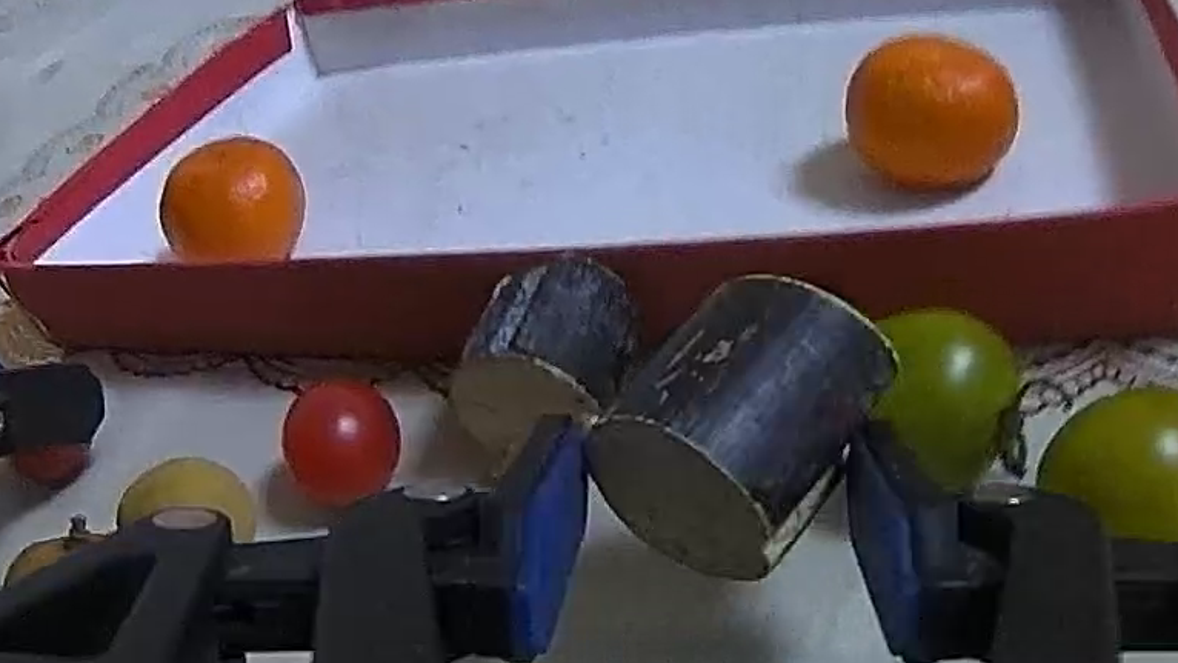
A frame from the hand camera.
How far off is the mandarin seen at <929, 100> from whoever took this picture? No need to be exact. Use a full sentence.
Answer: The image puts the mandarin seen at <929, 100> at a depth of 28 cm.
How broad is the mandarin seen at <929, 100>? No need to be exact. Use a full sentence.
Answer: The breadth of the mandarin seen at <929, 100> is about 4 cm.
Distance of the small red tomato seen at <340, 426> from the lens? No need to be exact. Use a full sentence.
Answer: The small red tomato seen at <340, 426> sits 22 cm from the camera.
